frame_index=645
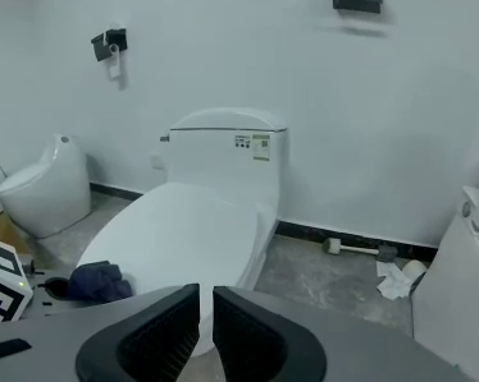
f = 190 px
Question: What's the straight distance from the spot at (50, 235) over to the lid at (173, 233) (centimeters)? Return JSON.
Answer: {"result_cm": 122.8}

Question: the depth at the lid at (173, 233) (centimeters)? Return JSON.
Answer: {"result_cm": 38.9}

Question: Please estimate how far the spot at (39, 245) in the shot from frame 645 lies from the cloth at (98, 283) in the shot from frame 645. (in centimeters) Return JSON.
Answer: {"result_cm": 125.7}

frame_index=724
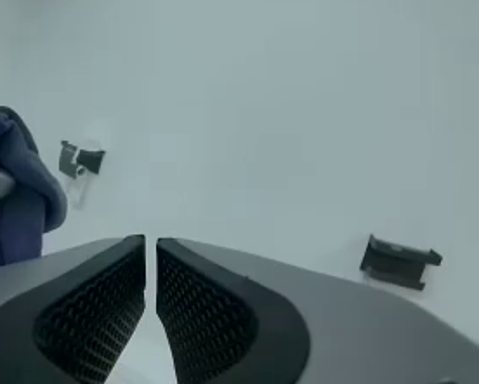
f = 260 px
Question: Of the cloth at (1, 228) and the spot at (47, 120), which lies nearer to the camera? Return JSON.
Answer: {"result": "cloth at (1, 228)"}

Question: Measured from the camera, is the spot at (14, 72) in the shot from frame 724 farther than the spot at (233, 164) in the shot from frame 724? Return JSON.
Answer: {"result": true}

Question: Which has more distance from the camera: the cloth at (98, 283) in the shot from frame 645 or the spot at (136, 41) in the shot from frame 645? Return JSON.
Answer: {"result": "spot at (136, 41) in the shot from frame 645"}

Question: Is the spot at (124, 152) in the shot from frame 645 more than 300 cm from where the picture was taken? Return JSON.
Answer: {"result": false}

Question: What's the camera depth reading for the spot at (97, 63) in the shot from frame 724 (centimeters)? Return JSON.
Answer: {"result_cm": 94.9}

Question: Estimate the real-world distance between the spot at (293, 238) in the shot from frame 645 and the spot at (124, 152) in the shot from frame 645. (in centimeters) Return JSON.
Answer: {"result_cm": 116.6}

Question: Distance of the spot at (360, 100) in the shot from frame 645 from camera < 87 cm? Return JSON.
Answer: {"result": true}

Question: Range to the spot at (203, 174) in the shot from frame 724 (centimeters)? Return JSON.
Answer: {"result_cm": 84.3}

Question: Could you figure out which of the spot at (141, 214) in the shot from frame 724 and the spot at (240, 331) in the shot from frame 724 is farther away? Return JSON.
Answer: {"result": "spot at (141, 214) in the shot from frame 724"}

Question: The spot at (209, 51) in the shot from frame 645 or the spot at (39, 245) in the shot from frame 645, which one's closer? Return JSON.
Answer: {"result": "spot at (209, 51) in the shot from frame 645"}

